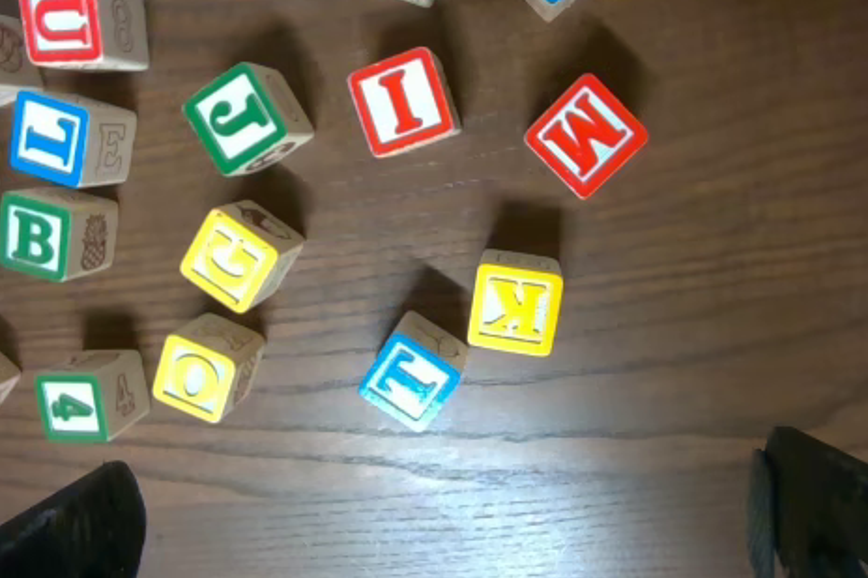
Operator: How long is a straight line from the fingertips to the yellow cube seen at x=519, y=279?
Robot: ~126 mm.
